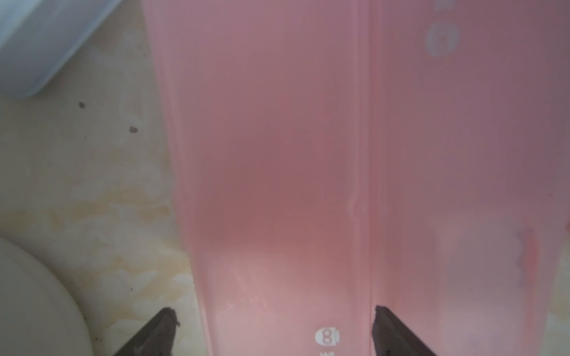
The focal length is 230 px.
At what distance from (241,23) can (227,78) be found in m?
0.020

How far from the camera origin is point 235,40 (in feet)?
0.307

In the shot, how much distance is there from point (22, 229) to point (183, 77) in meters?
0.110

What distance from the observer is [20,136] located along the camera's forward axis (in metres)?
0.101

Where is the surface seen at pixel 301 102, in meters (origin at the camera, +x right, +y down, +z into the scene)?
(0.007, -0.030, 0.099)

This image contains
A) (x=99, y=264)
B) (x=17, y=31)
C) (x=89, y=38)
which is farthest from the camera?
(x=99, y=264)

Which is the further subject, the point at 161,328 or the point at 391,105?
the point at 391,105

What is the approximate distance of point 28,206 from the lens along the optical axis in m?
0.108

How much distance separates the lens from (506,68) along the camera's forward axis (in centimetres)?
10.0

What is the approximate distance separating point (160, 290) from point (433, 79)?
0.159m

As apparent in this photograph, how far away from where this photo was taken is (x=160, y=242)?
11.4cm

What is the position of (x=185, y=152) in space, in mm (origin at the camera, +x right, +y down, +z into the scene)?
(-45, -10, 103)

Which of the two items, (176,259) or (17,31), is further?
(176,259)

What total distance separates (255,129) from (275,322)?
0.093 meters

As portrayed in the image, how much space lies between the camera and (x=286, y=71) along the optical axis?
0.097 m

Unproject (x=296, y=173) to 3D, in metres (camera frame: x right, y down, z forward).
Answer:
(0.005, -0.002, 0.106)

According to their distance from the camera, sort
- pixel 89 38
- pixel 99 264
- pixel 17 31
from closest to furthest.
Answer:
pixel 17 31
pixel 89 38
pixel 99 264

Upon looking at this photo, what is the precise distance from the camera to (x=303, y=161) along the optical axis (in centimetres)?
10.5

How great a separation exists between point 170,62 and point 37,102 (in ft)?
0.208

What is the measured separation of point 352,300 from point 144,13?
0.153 meters

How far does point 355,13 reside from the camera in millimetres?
93

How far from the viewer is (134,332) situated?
0.409 ft
